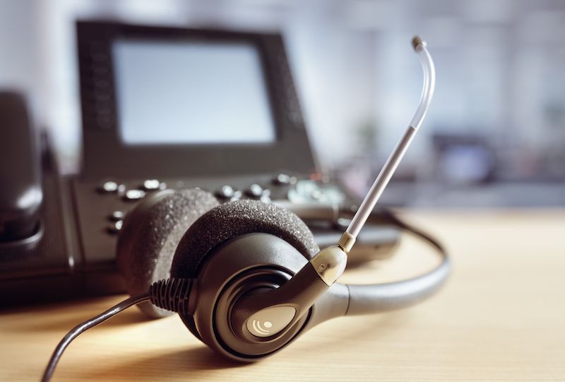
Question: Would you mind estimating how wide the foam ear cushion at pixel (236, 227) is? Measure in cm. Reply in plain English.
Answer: About 5.1 centimeters, judging by the image.

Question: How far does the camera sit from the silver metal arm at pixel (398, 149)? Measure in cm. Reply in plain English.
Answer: 27.8 centimeters.

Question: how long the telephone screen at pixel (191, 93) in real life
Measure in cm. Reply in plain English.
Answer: Looks like 9.9 centimeters.

